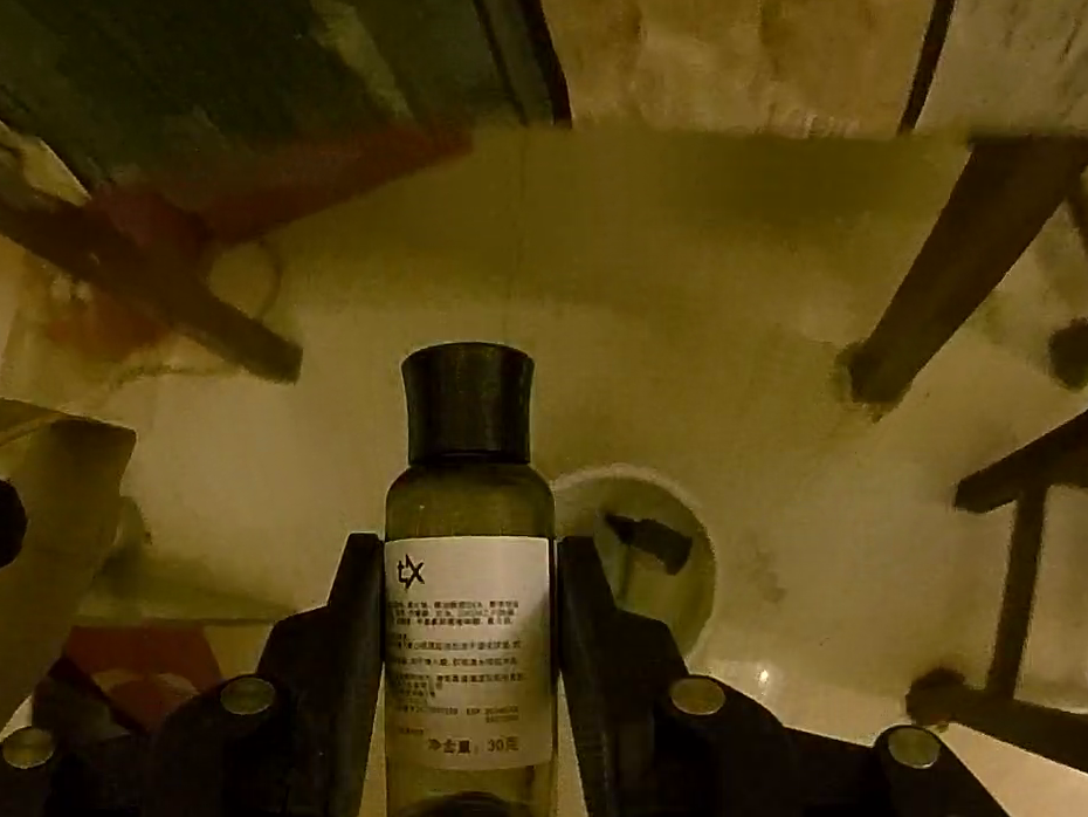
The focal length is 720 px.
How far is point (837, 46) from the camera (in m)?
0.20
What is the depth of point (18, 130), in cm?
29.6
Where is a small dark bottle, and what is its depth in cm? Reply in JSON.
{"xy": [470, 721], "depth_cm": 9.7}
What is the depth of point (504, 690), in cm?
9.9
